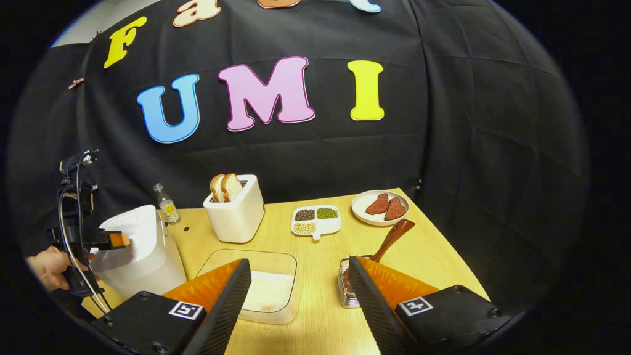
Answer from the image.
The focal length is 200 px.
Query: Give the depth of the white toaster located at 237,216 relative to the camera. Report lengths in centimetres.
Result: 50.6 centimeters
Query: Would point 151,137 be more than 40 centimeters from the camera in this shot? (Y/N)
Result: Y
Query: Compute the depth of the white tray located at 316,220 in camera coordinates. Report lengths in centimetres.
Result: 62.0 centimeters
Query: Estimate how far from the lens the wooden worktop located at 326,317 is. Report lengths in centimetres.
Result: 29.7 centimeters
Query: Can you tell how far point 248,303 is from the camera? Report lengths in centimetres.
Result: 32.6 centimeters
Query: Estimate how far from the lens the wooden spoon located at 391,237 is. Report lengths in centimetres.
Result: 31.8 centimeters
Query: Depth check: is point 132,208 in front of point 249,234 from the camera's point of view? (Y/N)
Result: N
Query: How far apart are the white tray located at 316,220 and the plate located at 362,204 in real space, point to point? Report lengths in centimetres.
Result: 18.2 centimeters
